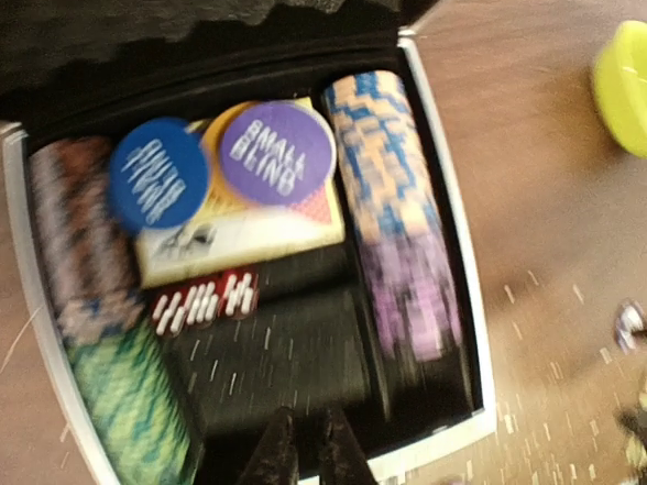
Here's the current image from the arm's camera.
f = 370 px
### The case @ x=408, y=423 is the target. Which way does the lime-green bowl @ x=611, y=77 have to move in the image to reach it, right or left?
left

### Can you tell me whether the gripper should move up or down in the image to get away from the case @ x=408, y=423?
up

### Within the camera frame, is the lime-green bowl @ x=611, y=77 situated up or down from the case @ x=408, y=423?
up

